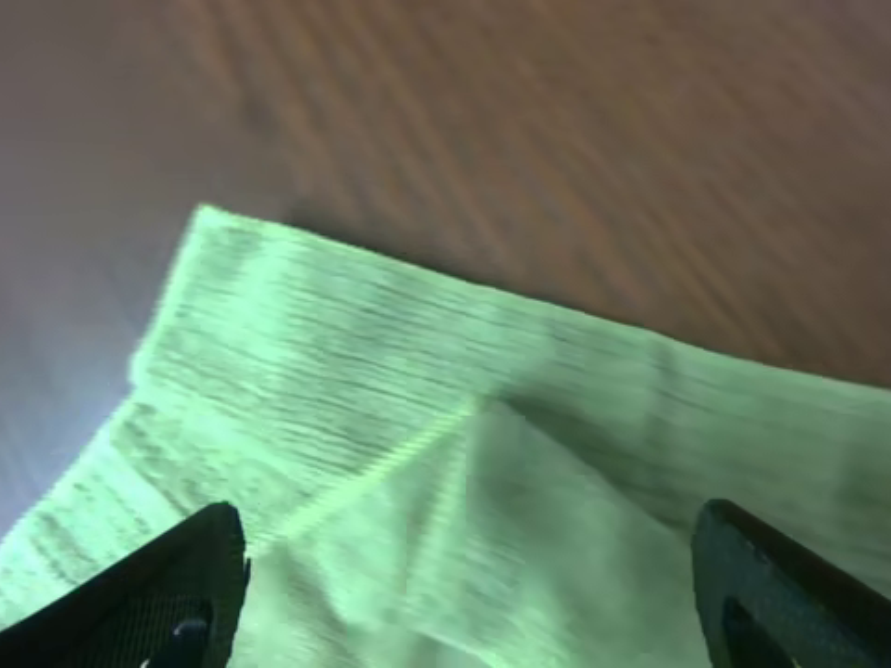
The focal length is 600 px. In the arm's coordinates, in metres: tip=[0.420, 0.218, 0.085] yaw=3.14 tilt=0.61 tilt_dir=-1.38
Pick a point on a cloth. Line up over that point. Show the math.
Cloth: at (468, 446)
Where the gripper would land: (499, 496)
Error right in the image ≈ -0.010 m
Error up in the image ≈ 0.015 m
Image right, in the arm's axes = (cos(yaw), sin(yaw)) = (cos(3.14), sin(3.14)) = (-1.000, 0.002)
Image up, in the arm's axes = (-sin(yaw), cos(yaw)) = (-0.002, -1.000)
Move = error right × image right + error up × image up = -0.010 × (-1.000, 0.002) + 0.015 × (-0.002, -1.000) = (0.010, -0.015) m
New position = tip + move = (0.420, 0.218) + (0.010, -0.015) = (0.430, 0.203) m
Distance to move = √(0.010² + (-0.015)²) = 0.018 m
Lined up already (within 0.02 m)? 0.018 < 0.02, so yes
